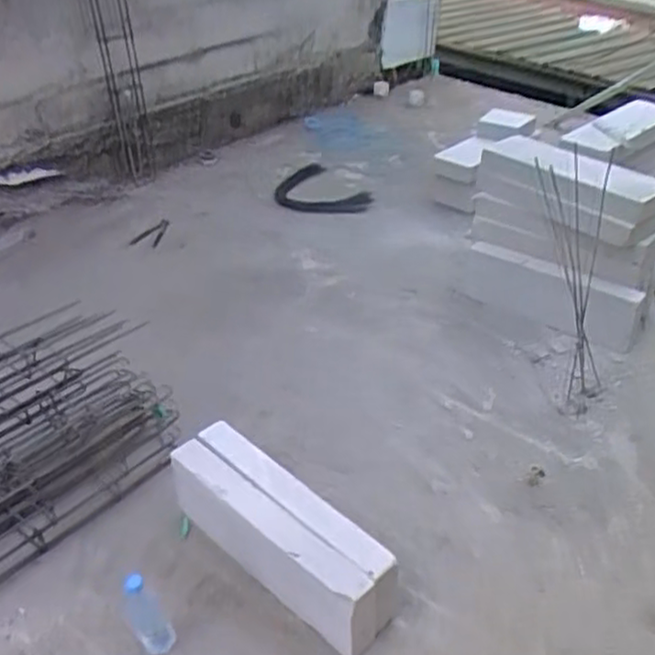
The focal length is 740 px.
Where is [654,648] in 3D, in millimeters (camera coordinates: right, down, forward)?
(714, 700, 1564)

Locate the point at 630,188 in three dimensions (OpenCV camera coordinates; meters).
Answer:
(1.000, -0.458, 2.381)

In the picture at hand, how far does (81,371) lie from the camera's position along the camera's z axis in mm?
1986

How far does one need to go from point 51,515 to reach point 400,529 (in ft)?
2.78

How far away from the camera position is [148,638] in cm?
156.9

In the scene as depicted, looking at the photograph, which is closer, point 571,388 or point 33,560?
point 33,560

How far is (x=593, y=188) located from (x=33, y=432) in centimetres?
176.8

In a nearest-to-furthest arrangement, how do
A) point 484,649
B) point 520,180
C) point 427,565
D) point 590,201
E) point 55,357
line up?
1. point 484,649
2. point 427,565
3. point 55,357
4. point 590,201
5. point 520,180

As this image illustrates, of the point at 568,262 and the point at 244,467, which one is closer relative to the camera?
the point at 244,467

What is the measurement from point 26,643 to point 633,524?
147.4 cm

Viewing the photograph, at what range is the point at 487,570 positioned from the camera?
175.3 cm

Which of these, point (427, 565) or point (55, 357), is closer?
point (427, 565)

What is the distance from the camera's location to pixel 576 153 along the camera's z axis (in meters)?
2.50

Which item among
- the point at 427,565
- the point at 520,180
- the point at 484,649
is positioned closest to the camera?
the point at 484,649

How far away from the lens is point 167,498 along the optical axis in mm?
1911

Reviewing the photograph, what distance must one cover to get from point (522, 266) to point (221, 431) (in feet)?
4.54

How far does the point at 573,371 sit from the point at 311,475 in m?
0.99

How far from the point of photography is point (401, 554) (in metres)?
1.78

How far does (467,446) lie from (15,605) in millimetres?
1197

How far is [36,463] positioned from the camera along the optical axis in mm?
1815

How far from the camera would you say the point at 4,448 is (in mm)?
1804

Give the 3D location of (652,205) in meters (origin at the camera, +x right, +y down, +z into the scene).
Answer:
(1.107, -0.414, 2.454)

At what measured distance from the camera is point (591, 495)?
1936mm
